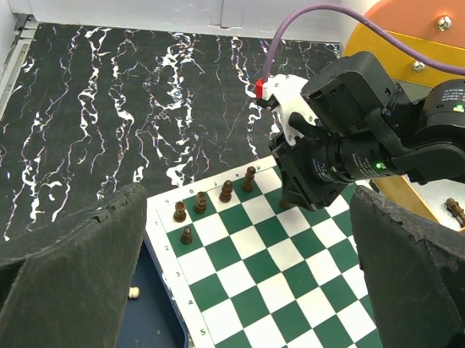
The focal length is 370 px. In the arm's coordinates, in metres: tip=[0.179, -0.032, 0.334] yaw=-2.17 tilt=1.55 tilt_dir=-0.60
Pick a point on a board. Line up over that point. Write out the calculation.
Board: pixel (263, 278)
Where the gripper would land: (196, 346)
Error right in the image ≈ 0.076 m
Error up in the image ≈ 0.080 m
Image right, in the arm's axes = (cos(yaw), sin(yaw)) = (cos(-2.17), sin(-2.17)) = (-0.564, -0.826)
Image up, in the arm's axes = (-sin(yaw), cos(yaw)) = (0.826, -0.564)
Move = error right × image right + error up × image up = 0.076 × (-0.564, -0.826) + 0.080 × (0.826, -0.564) = (0.023, -0.108) m
Target = tip + move = (0.179, -0.032) + (0.023, -0.108) = (0.202, -0.140) m
Distance to move = √(0.023² + (-0.108)²) = 0.110 m
Lined up before the move (within 0.02 m)? 0.110 ≥ 0.02, so no
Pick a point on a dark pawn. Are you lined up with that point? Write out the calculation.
Dark pawn: pixel (250, 170)
Where the gripper would land: (196, 346)
Error right in the image ≈ 0.051 m
Error up in the image ≈ 0.212 m
Image right, in the arm's axes = (cos(yaw), sin(yaw)) = (cos(-2.17), sin(-2.17)) = (-0.564, -0.826)
Image up, in the arm's axes = (-sin(yaw), cos(yaw)) = (0.826, -0.564)
Move = error right × image right + error up × image up = 0.051 × (-0.564, -0.826) + 0.212 × (0.826, -0.564) = (0.146, -0.162) m
Target = tip + move = (0.179, -0.032) + (0.146, -0.162) = (0.325, -0.194) m
Distance to move = √(0.146² + (-0.162)²) = 0.218 m
Lined up (within 0.02 m)? 0.218 ≥ 0.02, so no
